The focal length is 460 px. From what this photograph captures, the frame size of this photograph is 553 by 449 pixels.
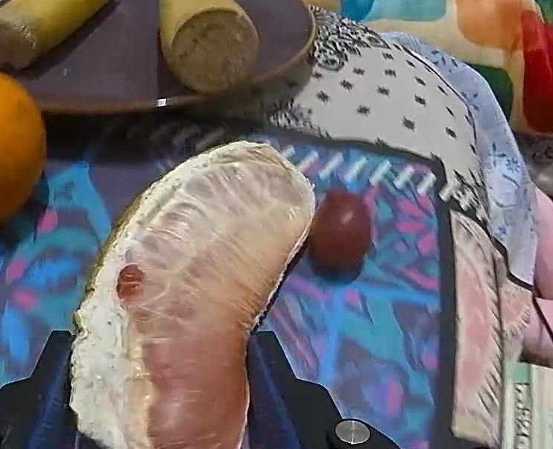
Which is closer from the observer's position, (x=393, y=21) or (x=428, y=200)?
(x=428, y=200)

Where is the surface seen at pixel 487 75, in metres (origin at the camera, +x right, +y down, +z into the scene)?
(0.221, -0.146, 0.416)

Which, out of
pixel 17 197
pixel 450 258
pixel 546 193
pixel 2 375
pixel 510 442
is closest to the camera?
pixel 2 375

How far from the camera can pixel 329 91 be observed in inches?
8.37

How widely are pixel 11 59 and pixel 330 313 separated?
186 millimetres

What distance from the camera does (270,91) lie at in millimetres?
208

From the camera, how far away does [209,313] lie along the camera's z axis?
4.32 inches

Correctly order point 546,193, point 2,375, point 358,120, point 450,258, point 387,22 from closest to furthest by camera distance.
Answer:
point 2,375
point 450,258
point 358,120
point 387,22
point 546,193

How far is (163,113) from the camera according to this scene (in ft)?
0.625

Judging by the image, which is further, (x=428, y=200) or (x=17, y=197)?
(x=428, y=200)

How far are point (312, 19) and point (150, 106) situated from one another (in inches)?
4.49

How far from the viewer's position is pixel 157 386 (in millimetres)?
91

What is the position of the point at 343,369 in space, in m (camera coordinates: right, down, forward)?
(0.020, 0.041, 0.127)

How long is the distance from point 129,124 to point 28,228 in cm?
6.5

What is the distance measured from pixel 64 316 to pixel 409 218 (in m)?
0.123

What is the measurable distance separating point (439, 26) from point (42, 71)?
38.5 cm

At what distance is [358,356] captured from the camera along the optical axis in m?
0.130

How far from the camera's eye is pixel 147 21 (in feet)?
0.782

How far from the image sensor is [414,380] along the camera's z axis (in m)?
0.127

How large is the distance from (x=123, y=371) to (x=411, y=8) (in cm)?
46.6

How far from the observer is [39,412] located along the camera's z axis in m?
0.074

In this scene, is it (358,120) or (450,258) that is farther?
(358,120)

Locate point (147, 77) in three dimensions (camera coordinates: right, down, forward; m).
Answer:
(-0.057, -0.069, 0.201)
